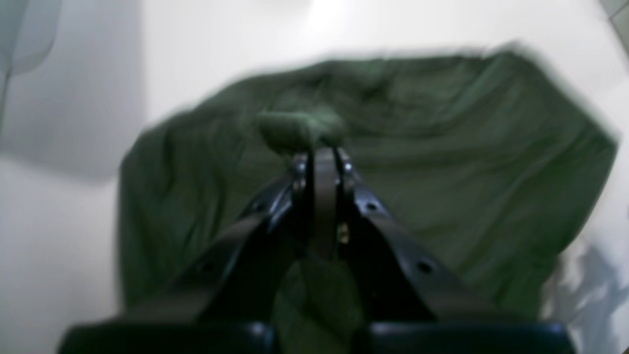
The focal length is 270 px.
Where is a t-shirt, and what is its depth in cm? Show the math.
Location: (442, 172)
Edges: (121, 171), (603, 185)
Span in pixels = sqrt((603 - 121)^2 + (185 - 171)^2) = 482 px
Real span ≈ 60.9 cm
Depth = focal length * real span / span in pixels = 270 * 60.9 / 482 = 34.1 cm
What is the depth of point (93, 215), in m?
0.288
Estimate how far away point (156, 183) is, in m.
0.285
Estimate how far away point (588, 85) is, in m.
0.408
